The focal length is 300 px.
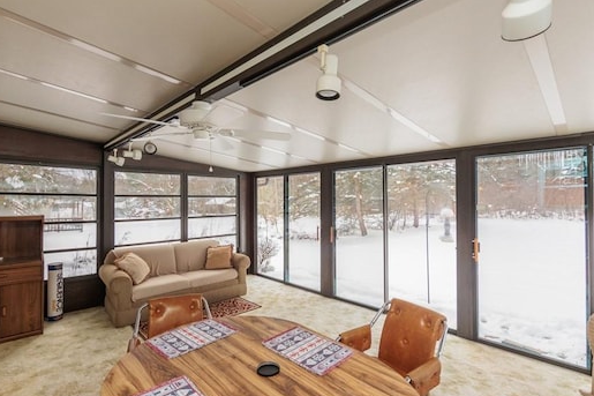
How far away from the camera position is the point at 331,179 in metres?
5.18

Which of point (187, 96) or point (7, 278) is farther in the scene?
point (7, 278)

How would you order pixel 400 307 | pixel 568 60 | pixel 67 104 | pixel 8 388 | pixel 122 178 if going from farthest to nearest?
pixel 122 178 > pixel 67 104 > pixel 8 388 > pixel 400 307 > pixel 568 60

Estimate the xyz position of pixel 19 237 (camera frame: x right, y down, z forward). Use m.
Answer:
(-3.65, 0.52, 3.91)

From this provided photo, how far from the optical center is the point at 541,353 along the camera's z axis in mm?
3050

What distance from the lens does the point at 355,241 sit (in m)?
4.92

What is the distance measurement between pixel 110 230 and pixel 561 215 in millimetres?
6018

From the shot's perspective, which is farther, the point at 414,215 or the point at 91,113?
the point at 414,215

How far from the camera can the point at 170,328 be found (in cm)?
224

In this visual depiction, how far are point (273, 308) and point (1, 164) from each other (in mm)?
4171

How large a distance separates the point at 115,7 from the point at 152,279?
375 centimetres

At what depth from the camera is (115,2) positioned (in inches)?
59.5

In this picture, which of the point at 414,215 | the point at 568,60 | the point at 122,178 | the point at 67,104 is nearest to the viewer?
the point at 568,60

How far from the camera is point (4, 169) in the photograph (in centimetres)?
399

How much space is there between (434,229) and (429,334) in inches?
96.4

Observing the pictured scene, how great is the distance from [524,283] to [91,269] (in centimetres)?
592

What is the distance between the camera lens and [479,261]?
3530 millimetres

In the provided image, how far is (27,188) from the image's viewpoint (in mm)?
4149

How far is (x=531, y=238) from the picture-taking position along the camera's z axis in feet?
10.6

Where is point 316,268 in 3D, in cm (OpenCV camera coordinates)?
(37, 133, 553)

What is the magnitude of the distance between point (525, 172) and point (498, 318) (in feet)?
5.53

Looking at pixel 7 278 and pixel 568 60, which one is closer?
pixel 568 60

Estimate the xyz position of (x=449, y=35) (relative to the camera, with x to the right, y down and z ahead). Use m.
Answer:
(0.77, -0.82, 1.52)
